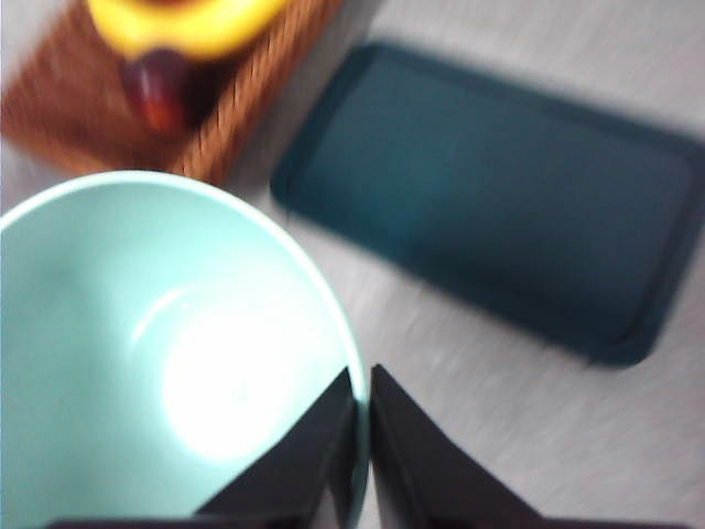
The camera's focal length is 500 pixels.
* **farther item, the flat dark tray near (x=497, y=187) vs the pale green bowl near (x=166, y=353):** The flat dark tray
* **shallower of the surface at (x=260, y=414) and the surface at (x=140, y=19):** The surface at (x=260, y=414)
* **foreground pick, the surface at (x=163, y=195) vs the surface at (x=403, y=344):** The surface at (x=163, y=195)
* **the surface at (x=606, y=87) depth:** 33.2 centimeters
